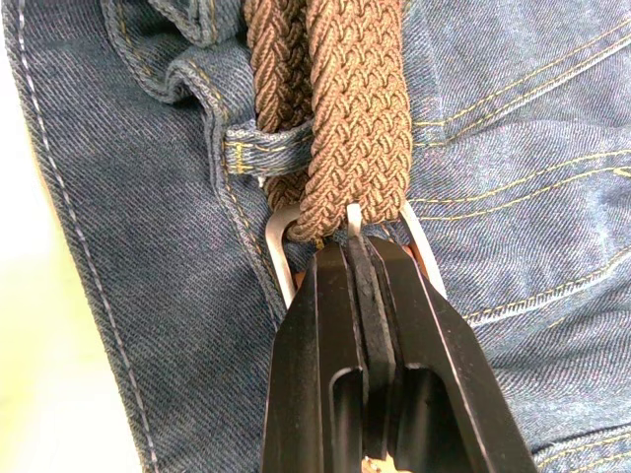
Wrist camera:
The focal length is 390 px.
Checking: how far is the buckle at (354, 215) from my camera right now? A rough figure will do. It's 4 in away.
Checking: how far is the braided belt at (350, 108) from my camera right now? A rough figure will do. It's 3 in away.
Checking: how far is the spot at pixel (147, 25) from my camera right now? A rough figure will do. It's 4 in away.
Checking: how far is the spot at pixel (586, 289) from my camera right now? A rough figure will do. It's 5 in away.
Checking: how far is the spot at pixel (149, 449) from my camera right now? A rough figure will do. It's 3 in away.
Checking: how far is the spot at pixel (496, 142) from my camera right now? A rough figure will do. It's 5 in away.
